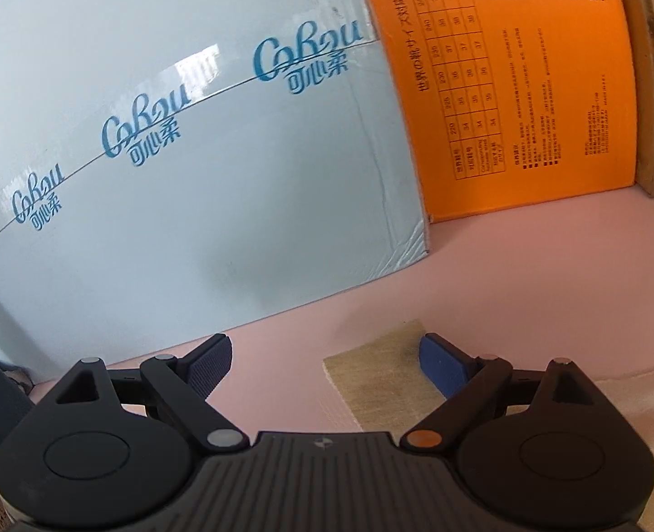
Q1. depth check: point (122,201) vs point (209,508), which is farther
Tell me briefly.
A1. The more distant is point (122,201).

Q2. depth check: point (271,322) vs point (101,86), which is farther
Tell me briefly.
A2. The more distant is point (271,322).

Q3. depth check: point (531,490) vs point (231,246), which is farther
Tell me briefly.
A3. The more distant is point (231,246).

Q4. Estimate depth: point (535,350). Tell me briefly.
A4. Maybe 7.2 inches.

Q5. What is the direct line distance between point (209,508) and point (231,246)? Tell me briefly.
A5. That's roughly 9.1 inches.

